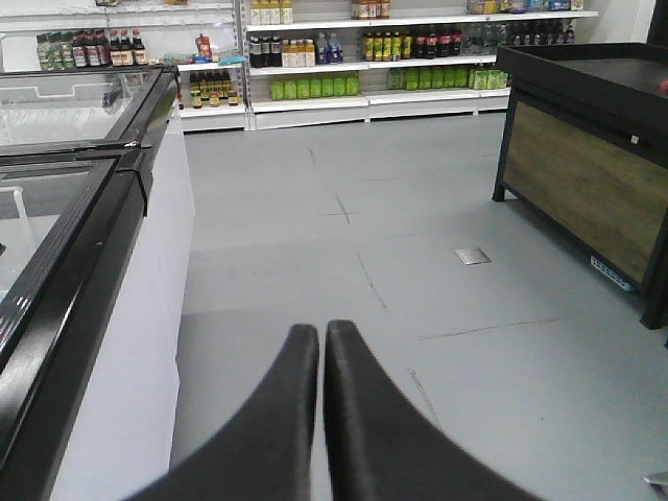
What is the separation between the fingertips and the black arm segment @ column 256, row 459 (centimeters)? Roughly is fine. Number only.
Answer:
6
